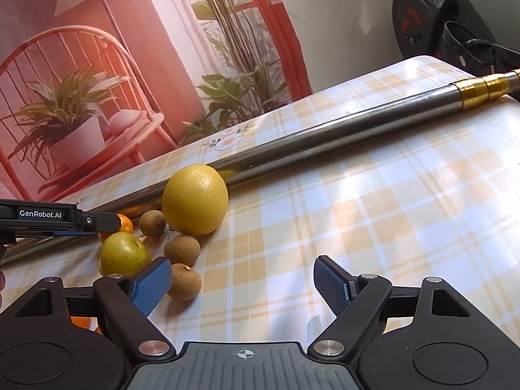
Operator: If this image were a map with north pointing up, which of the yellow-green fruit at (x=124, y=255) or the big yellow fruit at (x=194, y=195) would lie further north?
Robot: the big yellow fruit
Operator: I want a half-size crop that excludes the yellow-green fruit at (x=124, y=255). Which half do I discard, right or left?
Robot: left
